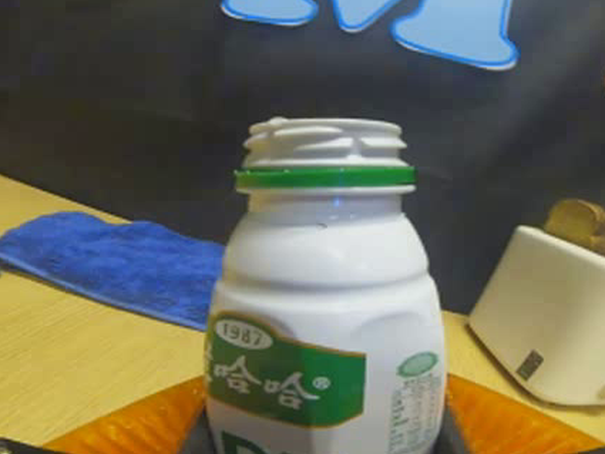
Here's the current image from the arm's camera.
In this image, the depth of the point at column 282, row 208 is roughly 4 in.
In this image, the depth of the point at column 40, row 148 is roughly 21 in.
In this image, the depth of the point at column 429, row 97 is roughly 18 in.
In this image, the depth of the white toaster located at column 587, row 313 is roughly 11 in.
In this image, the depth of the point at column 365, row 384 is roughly 3 in.
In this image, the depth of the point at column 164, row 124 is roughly 20 in.
